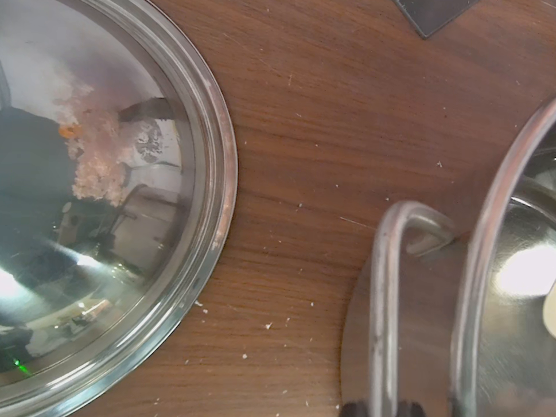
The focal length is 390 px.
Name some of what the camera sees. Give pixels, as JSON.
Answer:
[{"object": "wire side handle", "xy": [386, 296]}]

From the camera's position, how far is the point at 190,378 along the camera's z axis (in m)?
0.255

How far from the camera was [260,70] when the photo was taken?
0.304 m

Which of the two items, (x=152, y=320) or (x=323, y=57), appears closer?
(x=152, y=320)

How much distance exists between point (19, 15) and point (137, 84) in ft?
0.248

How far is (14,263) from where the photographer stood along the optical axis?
0.834ft

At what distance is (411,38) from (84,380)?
331 mm

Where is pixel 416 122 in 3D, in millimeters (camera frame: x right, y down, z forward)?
(121, -70, 313)

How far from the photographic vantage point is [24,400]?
0.244 meters

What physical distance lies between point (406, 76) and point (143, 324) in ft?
0.862

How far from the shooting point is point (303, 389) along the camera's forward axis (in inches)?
10.21

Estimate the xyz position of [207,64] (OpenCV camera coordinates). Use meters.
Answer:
(-0.048, -0.099, 0.299)

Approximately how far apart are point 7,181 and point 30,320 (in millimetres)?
74

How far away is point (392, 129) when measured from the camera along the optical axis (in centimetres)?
30.8

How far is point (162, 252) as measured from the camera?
0.265 metres

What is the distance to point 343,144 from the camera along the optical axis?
0.982 feet

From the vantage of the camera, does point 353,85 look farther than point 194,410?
Yes
